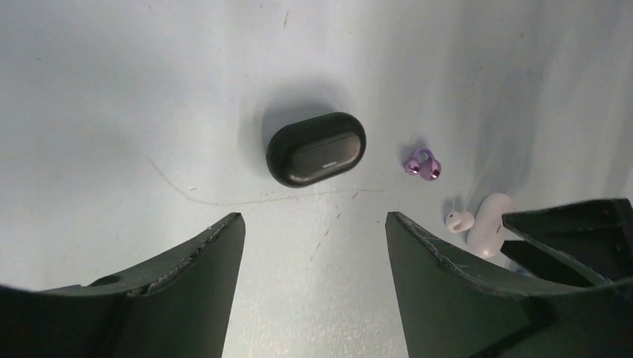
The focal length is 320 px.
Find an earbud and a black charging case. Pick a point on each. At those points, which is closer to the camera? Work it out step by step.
Earbud: at (427, 168), depth: about 25.6 cm
Black charging case: at (315, 151), depth: about 18.8 cm
Compare the depths: 18.8 < 25.6
Answer: black charging case
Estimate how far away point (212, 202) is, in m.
0.190
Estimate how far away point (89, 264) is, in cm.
16.8
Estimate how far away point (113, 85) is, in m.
0.153
